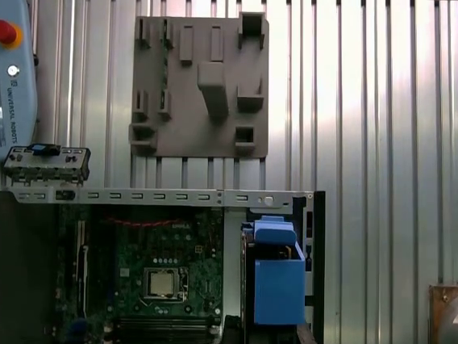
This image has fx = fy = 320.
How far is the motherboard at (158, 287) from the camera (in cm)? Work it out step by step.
Actual span: about 24.0 cm
Edge pixels: (57, 285), (221, 289)
Span in pixels = sqrt((221 - 57)^2 + (289 - 285)^2) = 164 px
Depth = focal length * actual span / span in pixels = 320 * 24.0 / 164 = 46.8 cm
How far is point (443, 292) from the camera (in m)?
0.477
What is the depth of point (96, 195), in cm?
31.3
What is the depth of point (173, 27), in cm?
48.4
